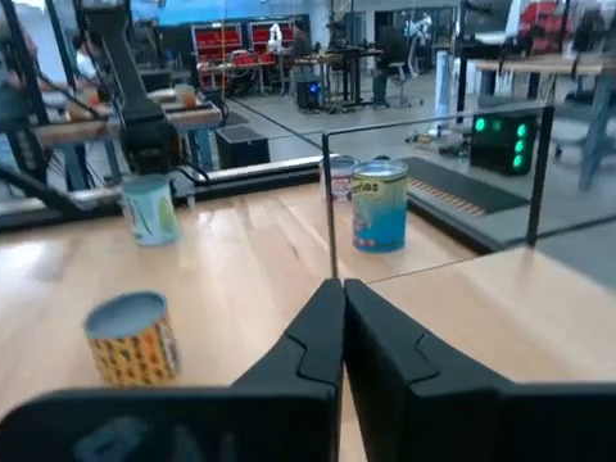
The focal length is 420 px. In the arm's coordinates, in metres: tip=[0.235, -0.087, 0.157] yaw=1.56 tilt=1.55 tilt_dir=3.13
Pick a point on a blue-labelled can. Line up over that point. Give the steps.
Blue-labelled can: at (379, 175)
Where the gripper would land: below the image
Error right in the image ≈ 0.065 m
Error up in the image ≈ 0.369 m
Image right, in the arm's axes = (cos(yaw), sin(yaw)) = (cos(1.56), sin(1.56)) = (0.011, 1.000)
Image up, in the arm's axes = (-sin(yaw), cos(yaw)) = (-1.000, 0.011)
Move = error right × image right + error up × image up = 0.065 × (0.011, 1.000) + 0.369 × (-1.000, 0.011) = (-0.368, 0.069) m
New position = tip + move = (0.235, -0.087) + (-0.368, 0.069) = (-0.133, -0.018) m
Length of the move = √((-0.368)² + 0.069²) = 0.374 m
Already lined up (within 0.02 m)? 0.374 ≥ 0.02, so no
